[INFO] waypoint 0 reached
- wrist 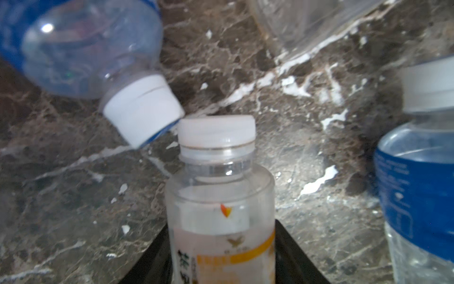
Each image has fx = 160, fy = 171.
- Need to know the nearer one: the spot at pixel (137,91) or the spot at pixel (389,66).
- the spot at pixel (137,91)
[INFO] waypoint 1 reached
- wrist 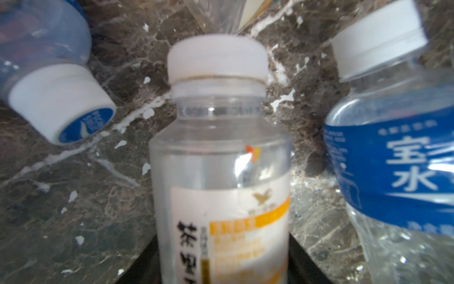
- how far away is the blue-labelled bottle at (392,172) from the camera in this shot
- 6.6 centimetres
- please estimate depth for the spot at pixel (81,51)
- 8.3 centimetres
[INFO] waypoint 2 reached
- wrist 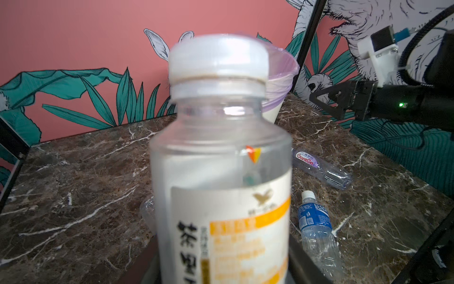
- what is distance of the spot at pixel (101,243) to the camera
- 34.0 centimetres
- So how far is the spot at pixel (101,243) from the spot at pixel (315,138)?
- 71.7 centimetres
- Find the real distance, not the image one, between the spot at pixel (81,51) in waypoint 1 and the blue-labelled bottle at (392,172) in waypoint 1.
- 15.6 centimetres
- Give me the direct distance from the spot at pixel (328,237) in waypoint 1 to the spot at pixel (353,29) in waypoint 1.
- 13.0 centimetres
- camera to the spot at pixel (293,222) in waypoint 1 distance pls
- 12.1 centimetres
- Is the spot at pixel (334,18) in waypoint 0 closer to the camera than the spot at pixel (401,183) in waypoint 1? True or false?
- false
